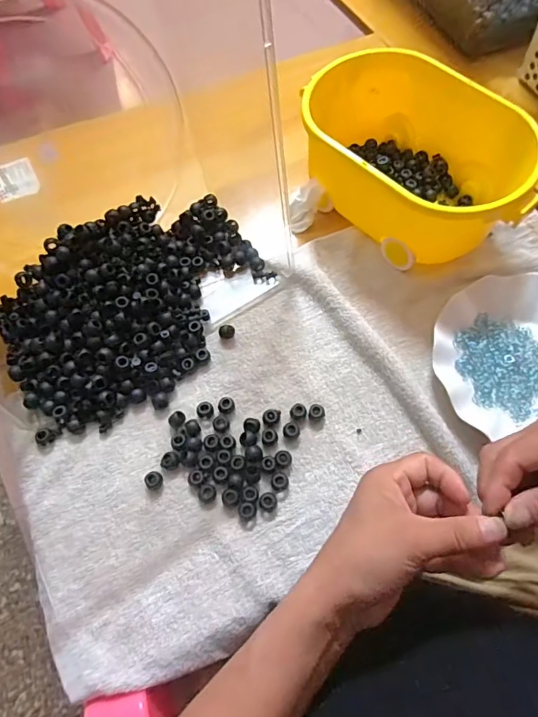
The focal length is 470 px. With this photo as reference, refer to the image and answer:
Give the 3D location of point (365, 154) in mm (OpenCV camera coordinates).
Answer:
(114, -241, 551)

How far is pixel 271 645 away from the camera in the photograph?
0.288 meters

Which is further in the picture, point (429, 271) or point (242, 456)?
point (429, 271)

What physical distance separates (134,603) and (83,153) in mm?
407

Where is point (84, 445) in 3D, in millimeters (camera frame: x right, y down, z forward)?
(-169, 79, 425)

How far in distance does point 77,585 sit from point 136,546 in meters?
0.053

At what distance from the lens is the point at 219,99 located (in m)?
0.492

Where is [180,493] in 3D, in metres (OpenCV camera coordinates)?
(-0.077, 0.118, 0.406)

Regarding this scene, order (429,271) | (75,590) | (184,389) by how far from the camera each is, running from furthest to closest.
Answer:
(429,271), (184,389), (75,590)

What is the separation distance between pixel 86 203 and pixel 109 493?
0.929 ft

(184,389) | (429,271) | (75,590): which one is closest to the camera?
(75,590)

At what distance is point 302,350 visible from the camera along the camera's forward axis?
46.1 cm

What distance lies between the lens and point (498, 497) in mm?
308

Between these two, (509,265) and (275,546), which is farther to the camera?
(509,265)

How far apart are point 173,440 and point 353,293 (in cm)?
23.3

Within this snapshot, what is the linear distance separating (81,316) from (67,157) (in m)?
0.154

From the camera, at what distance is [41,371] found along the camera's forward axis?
0.429 meters

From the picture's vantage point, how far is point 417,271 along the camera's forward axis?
1.617ft

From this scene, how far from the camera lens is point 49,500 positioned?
404 millimetres

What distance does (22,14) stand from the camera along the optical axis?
0.343m

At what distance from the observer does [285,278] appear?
488mm

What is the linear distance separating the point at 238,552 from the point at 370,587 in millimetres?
133
